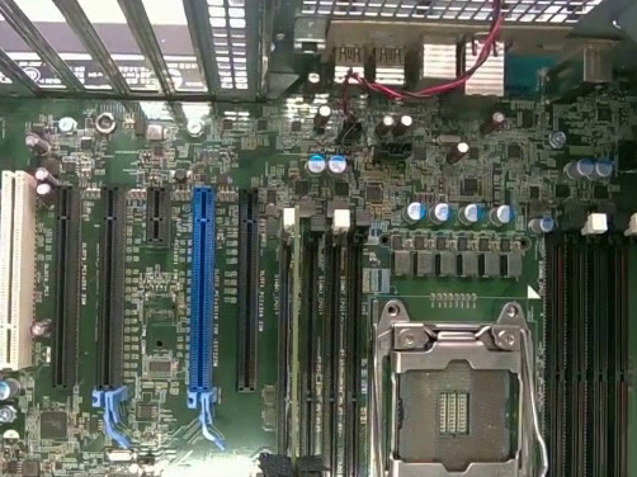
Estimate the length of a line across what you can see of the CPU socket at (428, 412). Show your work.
Actual span ≈ 7.8 cm
Edge pixels: (369, 413), (537, 411)
Apparent span = √((537 - 369)² + (413 - 411)²) = 168 px
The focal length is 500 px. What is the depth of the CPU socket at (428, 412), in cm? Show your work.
Distance = focal length · actual span / apparent span = 500 · 7.8 / 168 = 23.2 cm
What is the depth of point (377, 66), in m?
0.217
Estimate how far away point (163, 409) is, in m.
0.227
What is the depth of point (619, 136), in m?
0.237
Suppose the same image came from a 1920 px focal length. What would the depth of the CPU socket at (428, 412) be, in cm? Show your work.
Distance = focal length · actual span / apparent span = 1920 · 7.8 / 168 = 89.1 cm
